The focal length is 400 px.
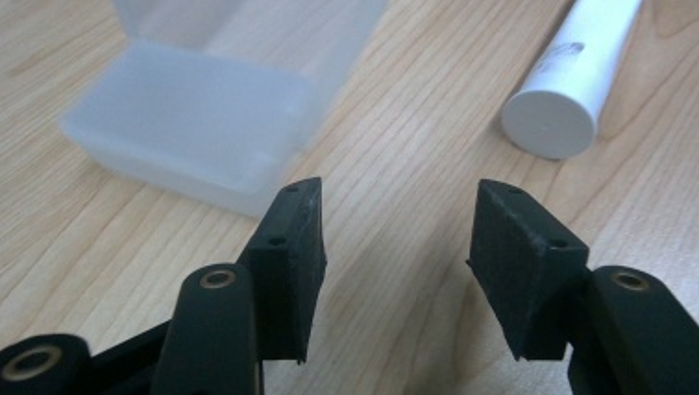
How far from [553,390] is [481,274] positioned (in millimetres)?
33

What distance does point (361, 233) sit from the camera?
4.93 inches

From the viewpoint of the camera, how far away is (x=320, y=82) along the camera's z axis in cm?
15.9

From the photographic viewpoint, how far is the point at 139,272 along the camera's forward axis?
12.9cm

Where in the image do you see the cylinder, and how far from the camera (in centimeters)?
(572, 80), 11.1 centimeters

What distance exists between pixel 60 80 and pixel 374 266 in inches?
6.56

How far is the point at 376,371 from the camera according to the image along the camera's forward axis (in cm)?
10.5

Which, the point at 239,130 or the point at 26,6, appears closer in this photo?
the point at 239,130

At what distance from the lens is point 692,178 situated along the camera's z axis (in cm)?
11.9

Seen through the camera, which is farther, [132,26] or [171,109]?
[132,26]

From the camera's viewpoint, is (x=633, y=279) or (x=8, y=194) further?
(x=8, y=194)

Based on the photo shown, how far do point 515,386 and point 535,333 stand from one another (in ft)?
0.11

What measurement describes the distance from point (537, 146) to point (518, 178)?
0.01 metres

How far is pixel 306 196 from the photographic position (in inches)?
3.62

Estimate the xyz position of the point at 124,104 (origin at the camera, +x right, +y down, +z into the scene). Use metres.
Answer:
(-0.092, -0.038, 0.168)

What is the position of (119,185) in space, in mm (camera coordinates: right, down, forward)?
(-83, -4, 148)

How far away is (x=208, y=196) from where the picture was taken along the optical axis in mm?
140

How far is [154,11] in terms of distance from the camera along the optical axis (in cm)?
19.8
